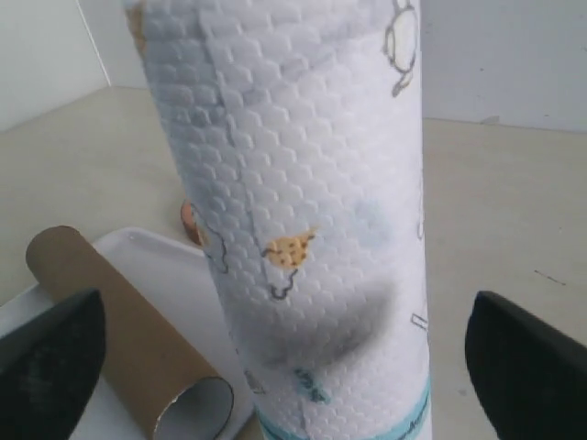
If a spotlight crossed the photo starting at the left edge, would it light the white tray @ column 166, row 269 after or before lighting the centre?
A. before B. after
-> A
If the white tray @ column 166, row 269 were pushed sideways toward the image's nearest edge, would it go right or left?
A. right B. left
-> B
